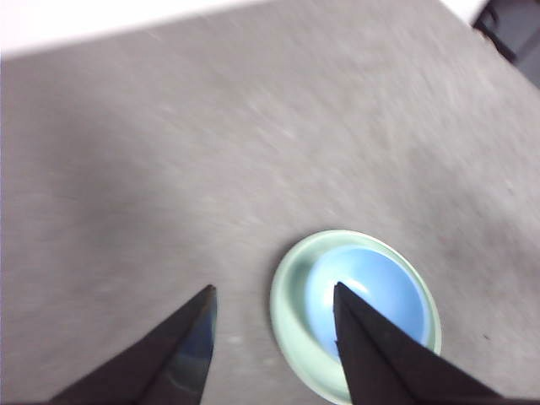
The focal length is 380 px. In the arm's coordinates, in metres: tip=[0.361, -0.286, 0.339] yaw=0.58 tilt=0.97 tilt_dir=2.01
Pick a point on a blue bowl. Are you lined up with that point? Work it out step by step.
Blue bowl: at (380, 291)
Where the gripper would land, going straight down: below the image
Offset right in the image: about 0.185 m
Offset up in the image: about 0.126 m
Image right, in the arm's axes = (cos(yaw), sin(yaw)) = (cos(0.58), sin(0.58)) = (0.836, 0.548)
Image up, in the arm's axes = (-sin(yaw), cos(yaw)) = (-0.548, 0.836)
Move = offset right * image right + offset up * image up = 0.185 * (0.836, 0.548) + 0.126 * (-0.548, 0.836) = (0.086, 0.207) m
New position = tip + move = (0.361, -0.286) + (0.086, 0.207) = (0.447, -0.079) m
Length of the move = sqrt(0.086^2 + 0.207^2) = 0.224 m
Lined up (within 0.02 m)? 0.224 >= 0.02, so no
